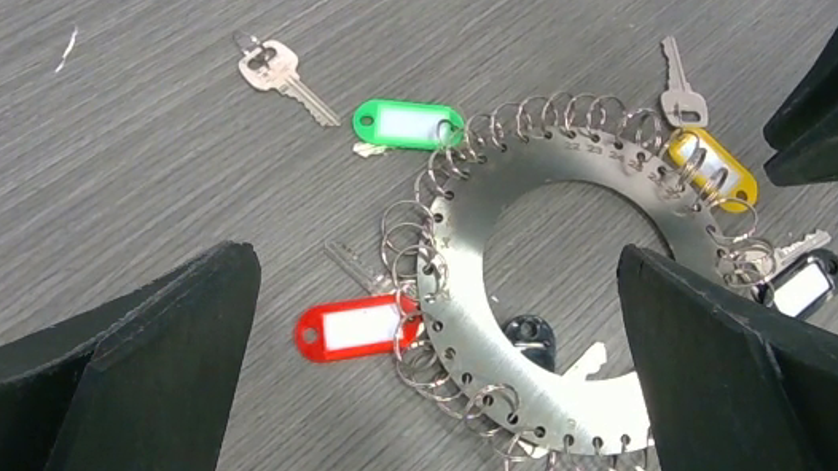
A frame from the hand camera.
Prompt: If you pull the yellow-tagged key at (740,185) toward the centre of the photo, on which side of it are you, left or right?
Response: Left

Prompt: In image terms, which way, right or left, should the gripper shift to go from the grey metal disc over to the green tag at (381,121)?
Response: Left

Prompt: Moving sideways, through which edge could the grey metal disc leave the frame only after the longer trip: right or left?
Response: Left

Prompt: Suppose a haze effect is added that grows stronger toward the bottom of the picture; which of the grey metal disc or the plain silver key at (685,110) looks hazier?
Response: The grey metal disc

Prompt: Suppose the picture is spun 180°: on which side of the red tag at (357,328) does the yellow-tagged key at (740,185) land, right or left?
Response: Left

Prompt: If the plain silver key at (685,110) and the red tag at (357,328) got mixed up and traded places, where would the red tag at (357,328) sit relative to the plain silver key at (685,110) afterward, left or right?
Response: Right

